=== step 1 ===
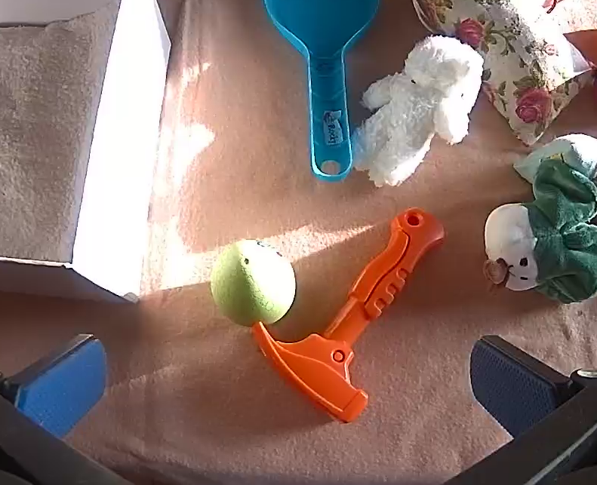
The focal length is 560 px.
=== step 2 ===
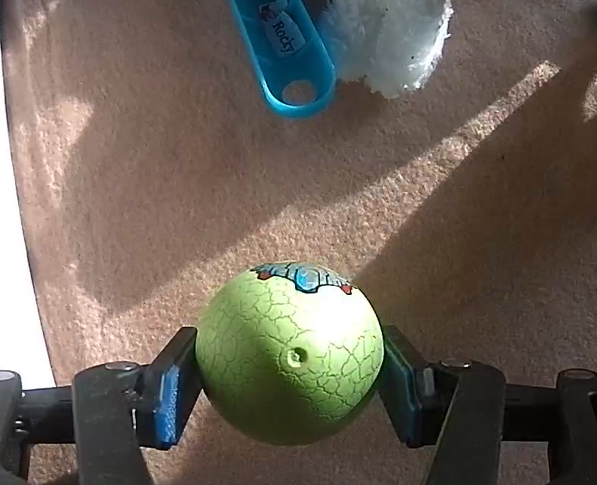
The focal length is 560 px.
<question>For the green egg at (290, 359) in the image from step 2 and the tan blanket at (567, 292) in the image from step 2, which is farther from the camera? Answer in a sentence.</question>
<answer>The more distant is the tan blanket.</answer>
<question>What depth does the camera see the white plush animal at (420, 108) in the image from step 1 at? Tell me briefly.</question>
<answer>33.1 centimetres from the camera.</answer>
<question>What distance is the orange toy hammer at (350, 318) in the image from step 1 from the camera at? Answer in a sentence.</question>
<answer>I'd say 31.4 centimetres.</answer>
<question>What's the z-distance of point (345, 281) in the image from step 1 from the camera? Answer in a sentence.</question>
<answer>That's 32.8 centimetres.</answer>
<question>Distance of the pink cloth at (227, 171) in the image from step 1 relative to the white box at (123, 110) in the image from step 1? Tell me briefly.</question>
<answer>Roughly 8.3 centimetres in a straight line.</answer>
